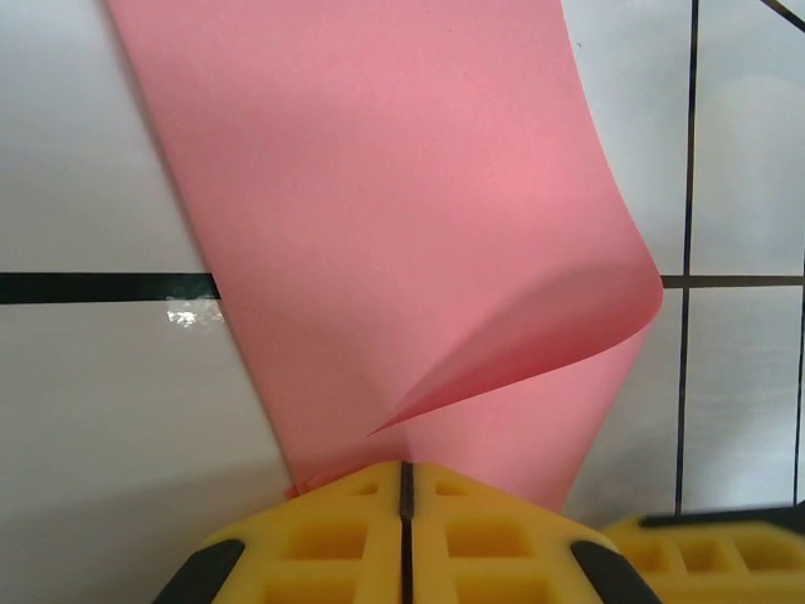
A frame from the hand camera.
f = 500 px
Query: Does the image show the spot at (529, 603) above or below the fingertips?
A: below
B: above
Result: A
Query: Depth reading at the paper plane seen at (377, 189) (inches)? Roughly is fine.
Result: 4 inches
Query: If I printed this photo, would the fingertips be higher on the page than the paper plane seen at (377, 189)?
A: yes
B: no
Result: B
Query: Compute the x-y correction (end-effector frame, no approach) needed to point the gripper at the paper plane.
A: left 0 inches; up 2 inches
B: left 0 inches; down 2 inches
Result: A
